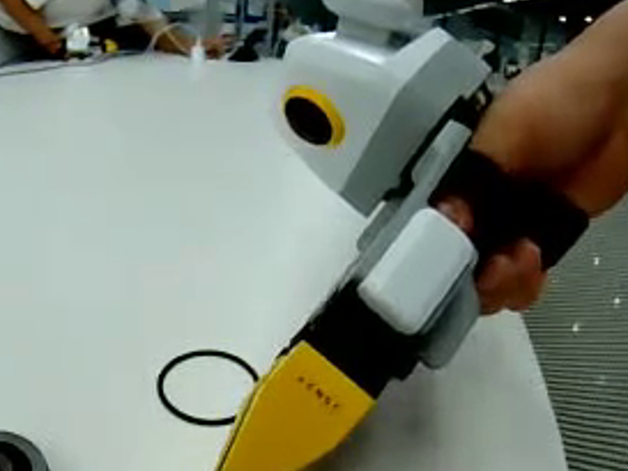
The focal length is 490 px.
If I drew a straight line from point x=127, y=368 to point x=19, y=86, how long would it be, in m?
0.905 metres.
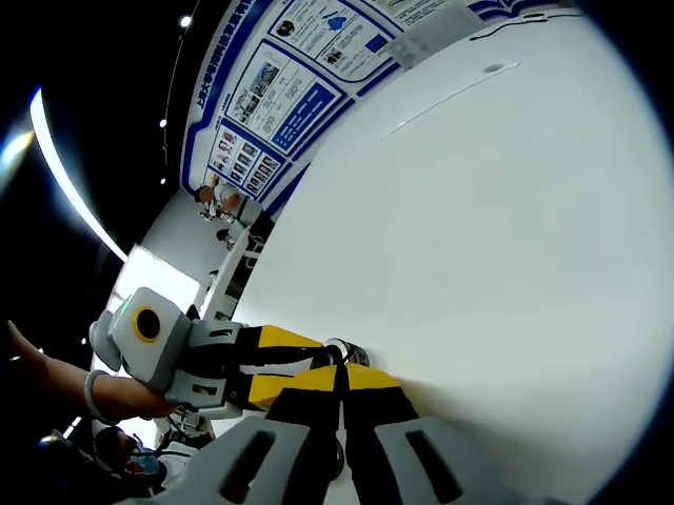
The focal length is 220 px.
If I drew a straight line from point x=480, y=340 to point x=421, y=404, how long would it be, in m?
0.044 metres.
